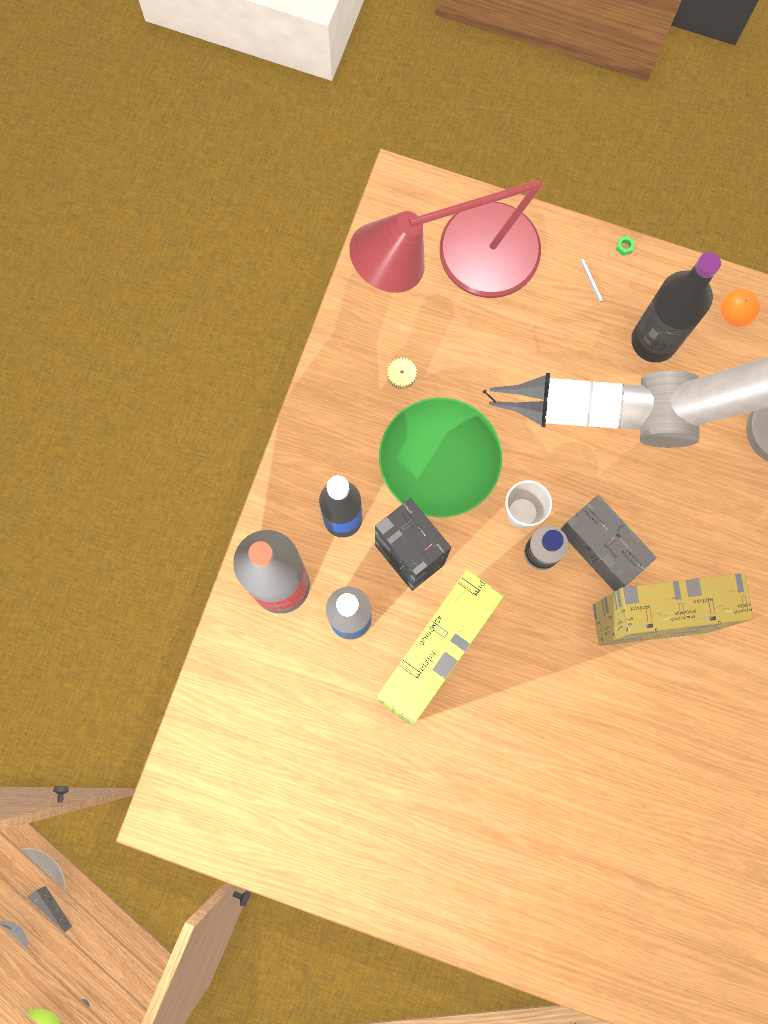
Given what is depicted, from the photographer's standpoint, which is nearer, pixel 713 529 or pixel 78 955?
pixel 713 529

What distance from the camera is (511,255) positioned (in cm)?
179.2

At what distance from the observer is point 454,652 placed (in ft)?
4.532

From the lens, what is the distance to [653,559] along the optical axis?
1.640 meters

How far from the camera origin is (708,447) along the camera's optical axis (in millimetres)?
1751

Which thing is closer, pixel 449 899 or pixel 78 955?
pixel 449 899

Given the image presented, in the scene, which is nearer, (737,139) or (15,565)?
(15,565)

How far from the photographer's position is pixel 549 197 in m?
2.764

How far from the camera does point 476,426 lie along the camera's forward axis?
172.8cm

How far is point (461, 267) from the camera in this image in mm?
1787

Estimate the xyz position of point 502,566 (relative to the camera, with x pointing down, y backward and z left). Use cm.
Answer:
(8.4, -171.2, -18.2)

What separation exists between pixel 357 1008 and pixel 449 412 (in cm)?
140.1

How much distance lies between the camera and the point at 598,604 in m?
1.658

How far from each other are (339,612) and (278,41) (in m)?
1.788

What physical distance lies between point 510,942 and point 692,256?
110.4 cm

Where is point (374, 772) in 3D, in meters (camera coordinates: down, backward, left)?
(0.386, -1.652, 0.014)

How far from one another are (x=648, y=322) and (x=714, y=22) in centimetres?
151.8

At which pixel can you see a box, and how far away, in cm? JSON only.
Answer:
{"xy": [672, 609], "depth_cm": 149.0}
